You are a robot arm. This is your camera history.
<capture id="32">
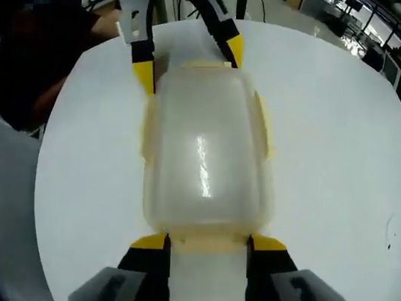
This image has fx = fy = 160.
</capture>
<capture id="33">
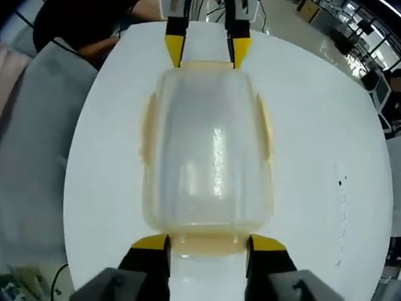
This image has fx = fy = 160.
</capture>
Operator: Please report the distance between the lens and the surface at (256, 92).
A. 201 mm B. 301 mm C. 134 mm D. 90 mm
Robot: B. 301 mm
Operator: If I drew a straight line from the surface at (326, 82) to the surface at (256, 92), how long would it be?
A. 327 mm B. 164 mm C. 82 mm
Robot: A. 327 mm
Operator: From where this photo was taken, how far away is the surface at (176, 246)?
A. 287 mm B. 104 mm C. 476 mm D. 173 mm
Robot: B. 104 mm
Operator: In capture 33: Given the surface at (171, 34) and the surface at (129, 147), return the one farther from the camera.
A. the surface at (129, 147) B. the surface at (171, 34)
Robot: A. the surface at (129, 147)
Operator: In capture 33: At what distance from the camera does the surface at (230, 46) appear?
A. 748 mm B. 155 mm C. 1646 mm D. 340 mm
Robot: B. 155 mm
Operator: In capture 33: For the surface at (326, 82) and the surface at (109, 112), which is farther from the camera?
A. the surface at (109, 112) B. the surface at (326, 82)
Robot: B. the surface at (326, 82)
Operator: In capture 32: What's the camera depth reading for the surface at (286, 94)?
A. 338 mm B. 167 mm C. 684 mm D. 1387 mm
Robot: B. 167 mm
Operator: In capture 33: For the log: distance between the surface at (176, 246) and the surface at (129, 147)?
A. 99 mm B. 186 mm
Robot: B. 186 mm
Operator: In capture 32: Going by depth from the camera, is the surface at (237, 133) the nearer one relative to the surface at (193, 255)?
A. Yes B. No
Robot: B. No
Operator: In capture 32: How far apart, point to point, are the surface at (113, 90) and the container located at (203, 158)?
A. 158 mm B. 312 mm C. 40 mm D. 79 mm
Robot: A. 158 mm
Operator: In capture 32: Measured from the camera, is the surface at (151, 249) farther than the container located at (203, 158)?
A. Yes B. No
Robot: B. No
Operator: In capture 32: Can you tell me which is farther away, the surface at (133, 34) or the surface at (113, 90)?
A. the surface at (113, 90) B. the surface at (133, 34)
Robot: A. the surface at (113, 90)
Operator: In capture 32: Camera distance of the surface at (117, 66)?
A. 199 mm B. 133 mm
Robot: A. 199 mm
